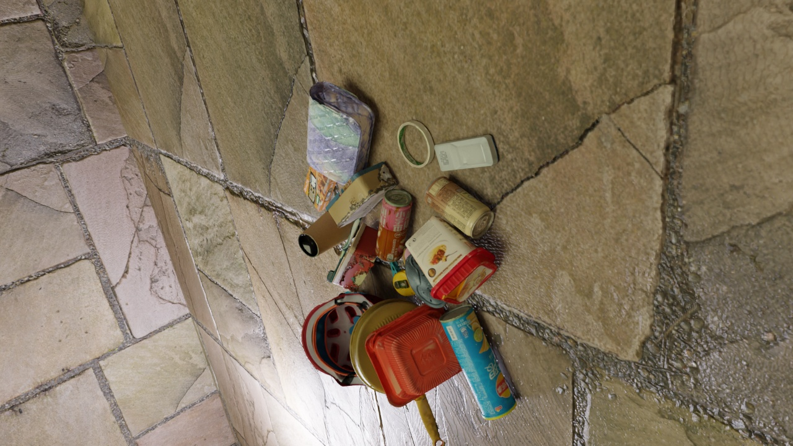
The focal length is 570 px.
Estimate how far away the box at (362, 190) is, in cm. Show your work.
Opposite edges: (334, 221), (389, 166)
Real size across the line of sight ~ 15.9 cm
Size in the image = sqrt((389 - 334)**2 + (221 - 166)**2) = 78 px
Distance from the camera = focal length * real size / size in the image = 570 * 15.9 / 78 = 116.2 cm
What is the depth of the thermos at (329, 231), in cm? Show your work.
Opposite edges: (312, 257), (354, 220)
Real size across the line of sight ~ 12.7 cm
Size in the image = sqrt((354 - 312)**2 + (257 - 220)**2) = 56 px
Distance from the camera = focal length * real size / size in the image = 570 * 12.7 / 56 = 129.3 cm
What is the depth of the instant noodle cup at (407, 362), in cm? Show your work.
Opposite edges: (376, 373), (447, 338)
Real size across the line of sight ~ 15.7 cm
Size in the image = sqrt((447 - 376)**2 + (373 - 338)**2) = 79 px
Distance from the camera = focal length * real size / size in the image = 570 * 15.7 / 79 = 113.3 cm
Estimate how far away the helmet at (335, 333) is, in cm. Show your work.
Opposite edges: (361, 292), (340, 385)
Real size across the line of sight ~ 21.7 cm
Size in the image = sqrt((361 - 340)**2 + (385 - 292)**2) = 95 px
Distance from the camera = focal length * real size / size in the image = 570 * 21.7 / 95 = 130.2 cm
